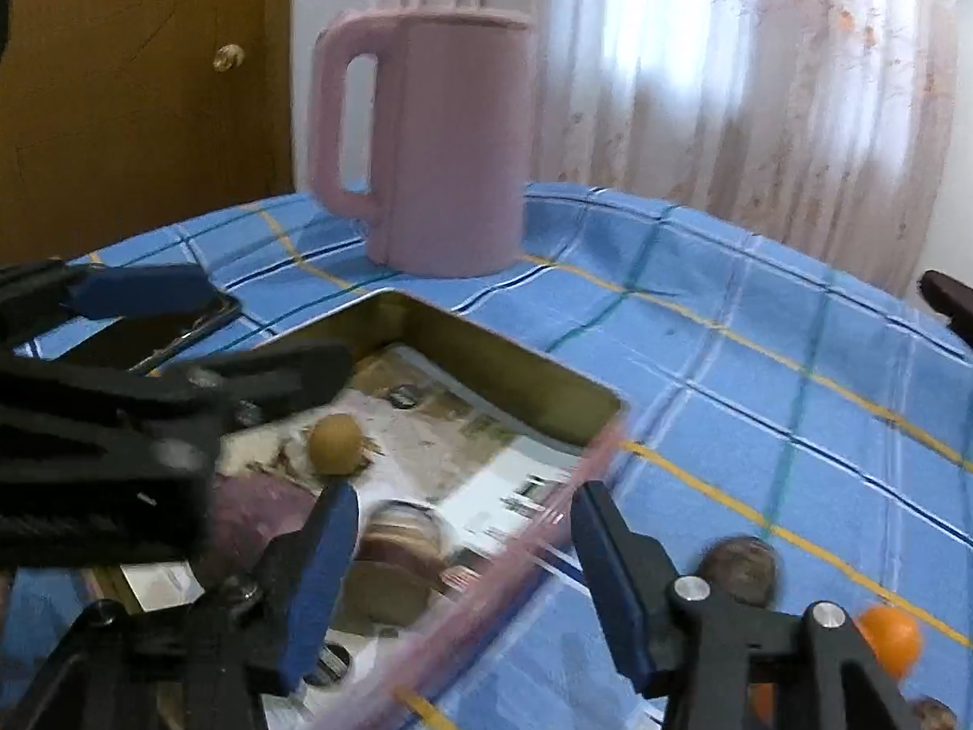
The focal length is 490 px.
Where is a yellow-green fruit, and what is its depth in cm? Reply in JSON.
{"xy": [333, 443], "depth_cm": 20.5}
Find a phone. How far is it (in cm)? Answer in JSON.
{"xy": [137, 345], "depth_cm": 27.5}
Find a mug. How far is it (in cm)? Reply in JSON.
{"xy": [440, 205], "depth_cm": 36.1}
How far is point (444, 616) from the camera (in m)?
0.119
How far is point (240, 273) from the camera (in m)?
0.366
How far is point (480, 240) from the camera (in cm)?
38.0
